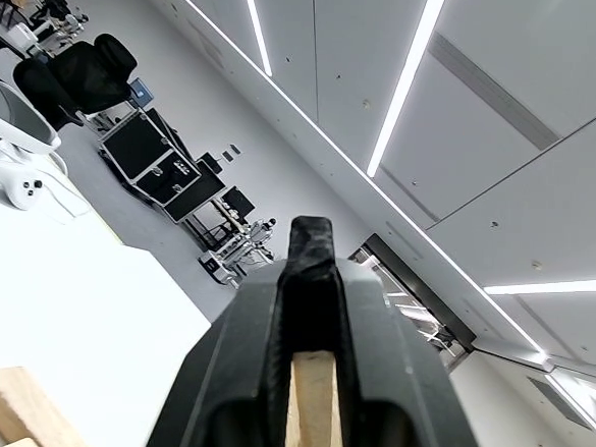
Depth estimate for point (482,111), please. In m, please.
2.184 m
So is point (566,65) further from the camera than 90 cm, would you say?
yes
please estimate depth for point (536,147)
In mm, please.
2042 mm
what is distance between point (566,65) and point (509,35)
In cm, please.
33.7 cm
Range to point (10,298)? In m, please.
0.332 m
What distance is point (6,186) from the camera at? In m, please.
0.456 m
